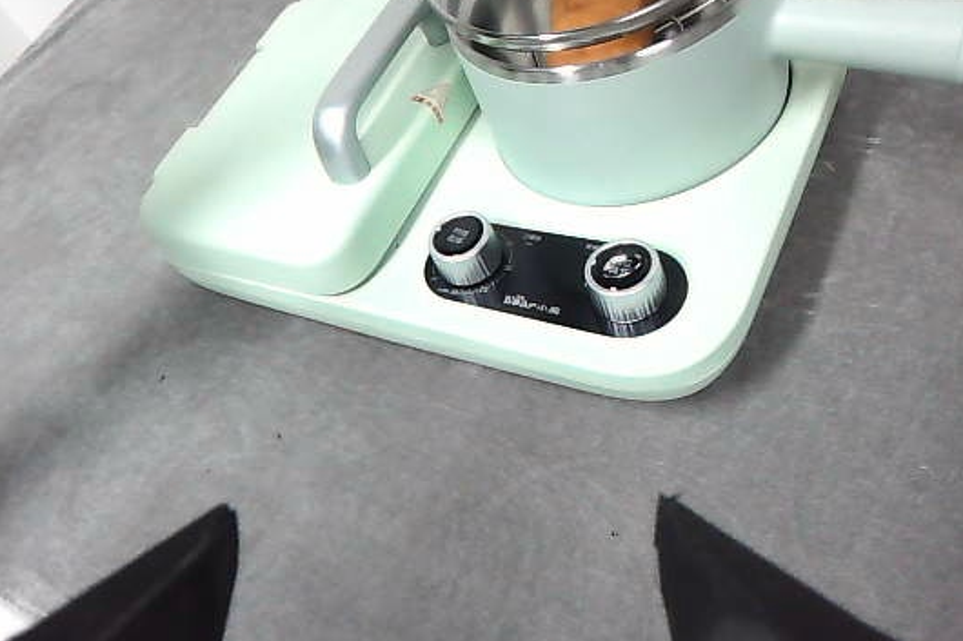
[request] Need to align with the chrome handle seen at 407,9: what's my horizontal and vertical correction (cm)?
[reply] Left: 2.0 cm, then up: 7.5 cm.
[request] Side offset from my fingertips to the knob seen at 622,271 (cm)?
[reply] Right: 7.7 cm.
[request] How far forward until the jaws are level with the chrome handle seen at 407,9 (cm)?
[reply] 36.7 cm.
